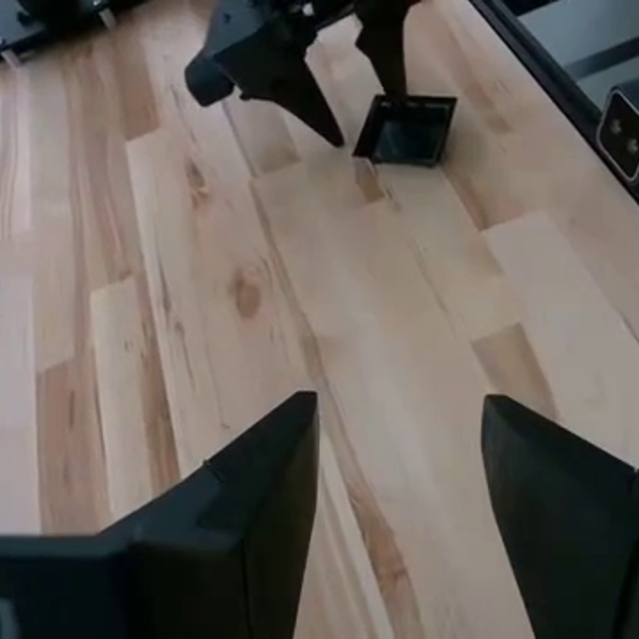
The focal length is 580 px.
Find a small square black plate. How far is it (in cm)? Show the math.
Pixel: (402, 139)
Edges: (364, 126), (446, 132)
Span in the image = sqrt((446 - 364)^2 + (132 - 126)^2) = 82 px
Actual span ≈ 5.9 cm
Depth = focal length * actual span / span in the image = 580 * 5.9 / 82 = 41.7 cm
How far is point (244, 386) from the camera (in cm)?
34.8
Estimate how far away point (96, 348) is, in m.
0.384
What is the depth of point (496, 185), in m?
0.383
